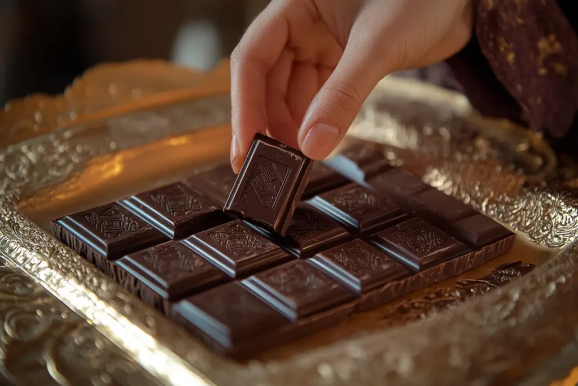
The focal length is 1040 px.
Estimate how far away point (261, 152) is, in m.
0.367
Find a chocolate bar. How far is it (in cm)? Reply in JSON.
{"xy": [265, 261], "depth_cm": 34.8}
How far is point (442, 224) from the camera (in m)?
0.380
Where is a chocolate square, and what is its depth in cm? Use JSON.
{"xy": [227, 315], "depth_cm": 31.8}
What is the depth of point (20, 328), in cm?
32.1
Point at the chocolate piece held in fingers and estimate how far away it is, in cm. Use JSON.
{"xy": [270, 184], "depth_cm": 36.1}
